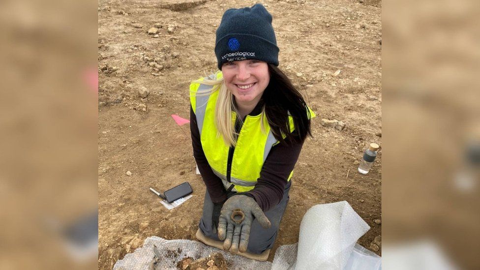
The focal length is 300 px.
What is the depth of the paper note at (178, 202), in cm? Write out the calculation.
Edge pixels: (160, 202), (192, 196)
Physical size ~ 29.8 cm
Size in pixels = sqrt((192 - 160)**2 + (202 - 196)**2) = 33 px
Depth = focal length * physical size / size in pixels = 300 * 29.8 / 33 = 270.9 cm
